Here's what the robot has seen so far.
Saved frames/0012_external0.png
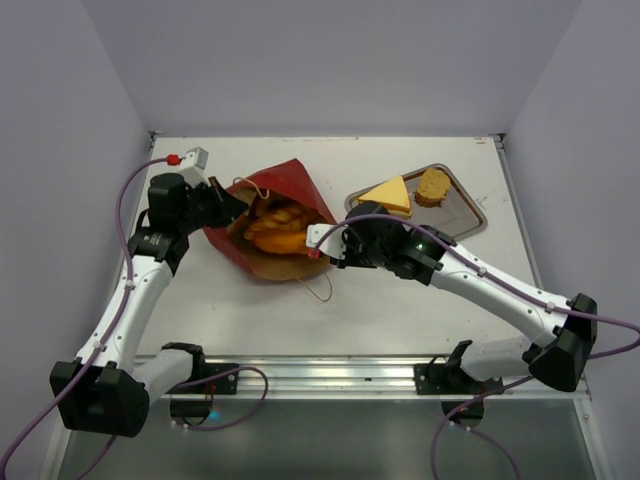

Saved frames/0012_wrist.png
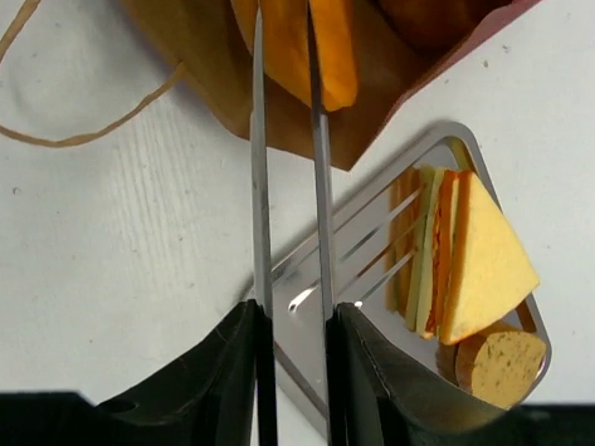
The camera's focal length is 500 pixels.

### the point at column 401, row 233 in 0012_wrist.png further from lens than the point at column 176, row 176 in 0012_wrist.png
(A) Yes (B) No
A

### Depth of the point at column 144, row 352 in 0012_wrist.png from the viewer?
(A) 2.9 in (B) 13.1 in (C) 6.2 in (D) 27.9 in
B

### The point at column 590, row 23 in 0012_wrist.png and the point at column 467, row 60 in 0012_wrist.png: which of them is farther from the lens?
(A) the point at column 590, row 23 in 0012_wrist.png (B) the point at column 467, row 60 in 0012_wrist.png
A

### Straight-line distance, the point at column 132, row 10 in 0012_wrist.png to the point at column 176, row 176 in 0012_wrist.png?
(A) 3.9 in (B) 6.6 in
A

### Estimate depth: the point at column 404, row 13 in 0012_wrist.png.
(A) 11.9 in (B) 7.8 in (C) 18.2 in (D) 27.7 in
A

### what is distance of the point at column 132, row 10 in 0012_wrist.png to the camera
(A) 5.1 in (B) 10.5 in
B

